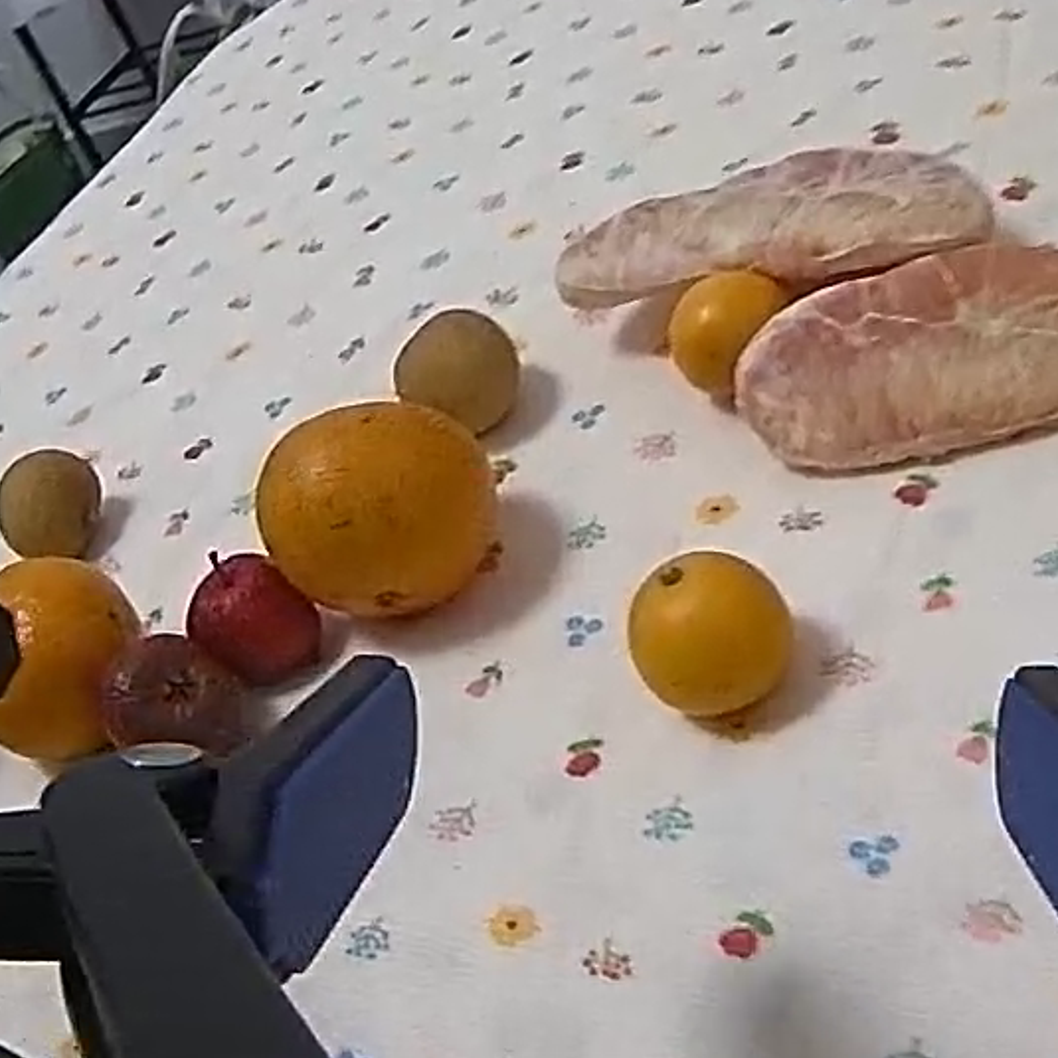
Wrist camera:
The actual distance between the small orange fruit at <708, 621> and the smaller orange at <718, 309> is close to 77 mm.
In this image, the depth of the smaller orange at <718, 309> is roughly 283 mm.
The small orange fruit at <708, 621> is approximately 25 mm in width.
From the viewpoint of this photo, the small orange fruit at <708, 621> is 222 mm away.
